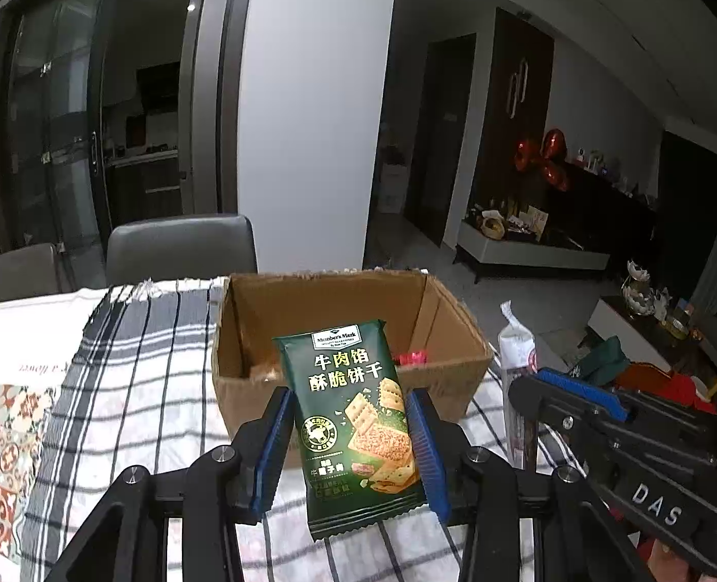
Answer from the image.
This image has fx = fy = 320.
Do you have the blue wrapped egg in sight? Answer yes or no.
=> No.
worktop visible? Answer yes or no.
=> Yes.
